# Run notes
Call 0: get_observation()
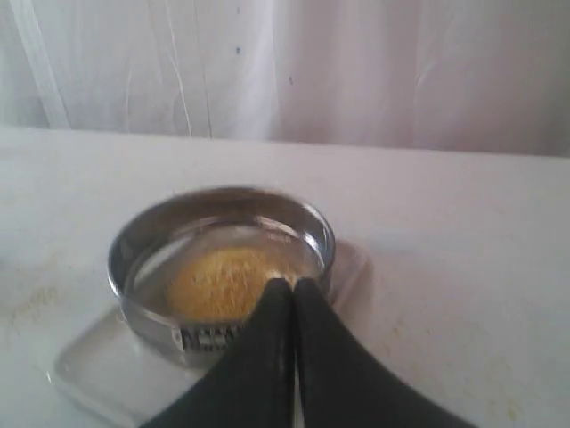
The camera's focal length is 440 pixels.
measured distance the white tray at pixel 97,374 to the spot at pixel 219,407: 0.339 m
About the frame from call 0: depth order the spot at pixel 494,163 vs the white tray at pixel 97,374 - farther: the spot at pixel 494,163
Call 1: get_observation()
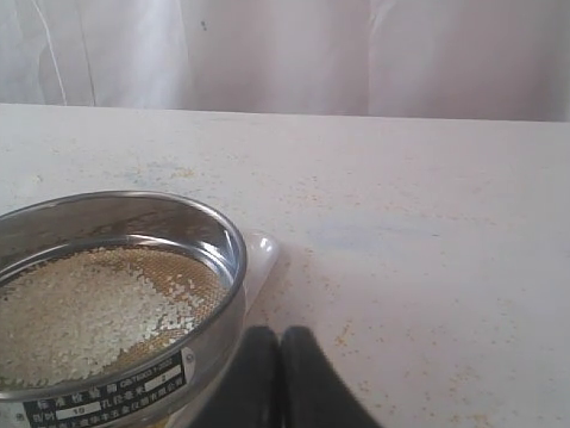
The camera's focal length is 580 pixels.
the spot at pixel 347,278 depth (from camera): 0.442 m
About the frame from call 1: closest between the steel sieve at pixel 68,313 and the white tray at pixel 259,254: the steel sieve
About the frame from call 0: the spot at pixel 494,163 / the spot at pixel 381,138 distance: 0.209 m
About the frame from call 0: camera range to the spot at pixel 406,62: 0.715 m
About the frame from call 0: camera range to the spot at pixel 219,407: 0.064 m
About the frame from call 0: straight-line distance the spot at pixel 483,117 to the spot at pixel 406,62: 0.153 m
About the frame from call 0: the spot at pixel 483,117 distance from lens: 0.715 m
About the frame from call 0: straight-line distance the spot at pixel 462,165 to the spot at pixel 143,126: 0.657 m
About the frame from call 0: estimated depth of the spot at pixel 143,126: 0.958 m
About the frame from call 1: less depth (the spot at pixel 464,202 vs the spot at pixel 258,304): the spot at pixel 258,304
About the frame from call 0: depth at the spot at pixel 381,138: 0.788 m
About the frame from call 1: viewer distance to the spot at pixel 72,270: 0.446 m
